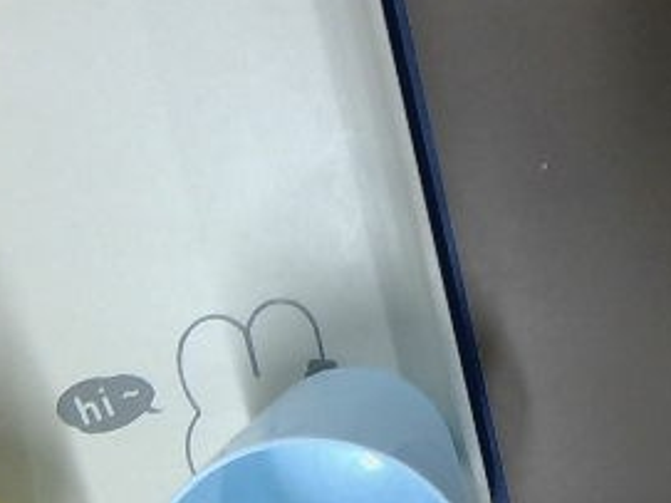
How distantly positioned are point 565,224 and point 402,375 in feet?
0.210

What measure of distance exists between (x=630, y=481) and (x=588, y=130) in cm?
10.5

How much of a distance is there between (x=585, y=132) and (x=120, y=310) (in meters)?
0.142

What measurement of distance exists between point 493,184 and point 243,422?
0.330ft

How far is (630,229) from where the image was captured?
317 mm

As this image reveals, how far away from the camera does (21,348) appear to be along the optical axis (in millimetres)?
346

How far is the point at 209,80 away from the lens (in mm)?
322

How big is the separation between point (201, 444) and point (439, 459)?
9.6 centimetres

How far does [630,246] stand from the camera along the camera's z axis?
1.044 feet

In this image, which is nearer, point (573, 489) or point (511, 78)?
point (511, 78)

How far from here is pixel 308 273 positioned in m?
0.331

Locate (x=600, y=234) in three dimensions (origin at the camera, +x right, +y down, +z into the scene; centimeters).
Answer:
(7.5, -0.5, 31.9)

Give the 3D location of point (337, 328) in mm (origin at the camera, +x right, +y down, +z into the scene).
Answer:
(1, 22, 333)

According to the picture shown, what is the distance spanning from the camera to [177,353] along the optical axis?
341 mm

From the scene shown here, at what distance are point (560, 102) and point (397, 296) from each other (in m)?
0.072

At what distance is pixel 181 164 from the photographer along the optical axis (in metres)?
0.329

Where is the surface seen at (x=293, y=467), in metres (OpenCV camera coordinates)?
(-0.012, 0.062, 0.342)

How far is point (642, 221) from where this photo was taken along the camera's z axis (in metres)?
0.316

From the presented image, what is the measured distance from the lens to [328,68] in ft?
1.039

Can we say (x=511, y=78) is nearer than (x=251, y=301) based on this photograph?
Yes

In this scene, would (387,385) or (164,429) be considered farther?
(164,429)
